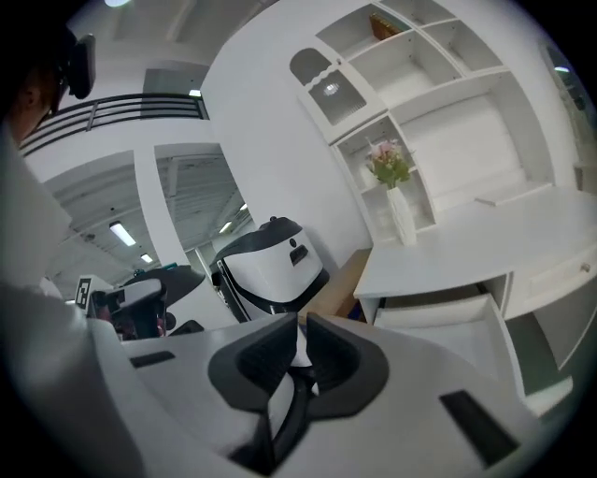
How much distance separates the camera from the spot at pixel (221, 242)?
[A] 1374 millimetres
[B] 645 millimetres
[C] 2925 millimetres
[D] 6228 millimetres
[D] 6228 millimetres
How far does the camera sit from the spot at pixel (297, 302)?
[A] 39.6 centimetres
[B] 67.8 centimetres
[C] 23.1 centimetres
[B] 67.8 centimetres
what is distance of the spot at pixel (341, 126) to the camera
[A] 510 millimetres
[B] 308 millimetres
[A] 510 millimetres
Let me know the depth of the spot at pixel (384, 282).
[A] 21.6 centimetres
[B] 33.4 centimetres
[B] 33.4 centimetres
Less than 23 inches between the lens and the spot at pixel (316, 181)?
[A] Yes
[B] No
[B] No
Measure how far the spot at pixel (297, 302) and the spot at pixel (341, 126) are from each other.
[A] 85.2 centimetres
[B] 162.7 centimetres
[A] 85.2 centimetres
